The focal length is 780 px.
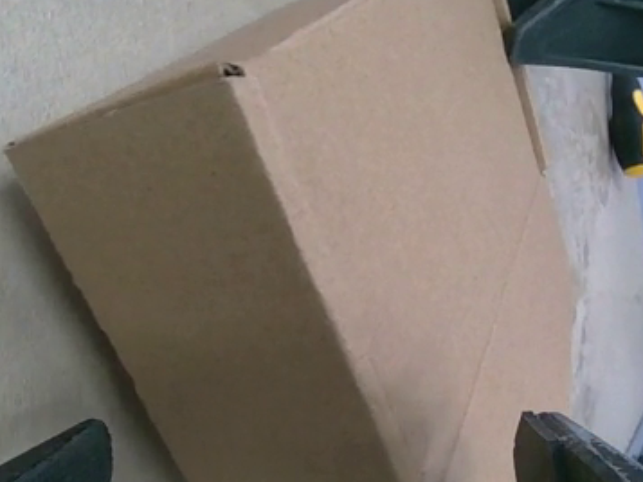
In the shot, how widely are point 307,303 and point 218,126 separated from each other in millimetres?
34

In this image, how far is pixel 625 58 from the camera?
283 mm

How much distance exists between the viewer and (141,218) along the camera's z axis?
0.472ft

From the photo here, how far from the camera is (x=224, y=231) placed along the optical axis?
0.453 ft

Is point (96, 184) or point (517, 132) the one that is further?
point (517, 132)

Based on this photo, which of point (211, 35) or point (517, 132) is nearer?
point (211, 35)

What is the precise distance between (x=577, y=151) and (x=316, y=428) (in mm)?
394

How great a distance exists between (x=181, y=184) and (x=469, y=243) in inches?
3.65

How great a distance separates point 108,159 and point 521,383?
0.131m

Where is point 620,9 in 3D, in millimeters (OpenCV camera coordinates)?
(106, -82, 274)

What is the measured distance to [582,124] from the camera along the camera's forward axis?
1.679ft

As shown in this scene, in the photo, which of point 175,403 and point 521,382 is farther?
point 521,382

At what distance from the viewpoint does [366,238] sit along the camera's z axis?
0.154 metres

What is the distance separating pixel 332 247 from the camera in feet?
0.467

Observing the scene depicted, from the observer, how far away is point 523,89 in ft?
0.906

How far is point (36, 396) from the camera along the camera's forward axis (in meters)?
0.161

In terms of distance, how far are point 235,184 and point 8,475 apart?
0.187 feet

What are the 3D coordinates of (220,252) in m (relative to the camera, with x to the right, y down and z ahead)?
(-0.018, 0.002, 0.140)

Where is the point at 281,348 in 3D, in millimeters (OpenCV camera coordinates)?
(-7, 20, 144)

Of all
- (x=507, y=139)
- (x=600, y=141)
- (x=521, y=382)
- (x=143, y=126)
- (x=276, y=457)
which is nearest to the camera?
(x=143, y=126)

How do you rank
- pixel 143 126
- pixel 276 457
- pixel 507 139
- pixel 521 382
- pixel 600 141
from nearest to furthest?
pixel 143 126, pixel 276 457, pixel 521 382, pixel 507 139, pixel 600 141

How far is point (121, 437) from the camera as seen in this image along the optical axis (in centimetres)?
17.6

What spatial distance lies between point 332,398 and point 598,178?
1.432 feet
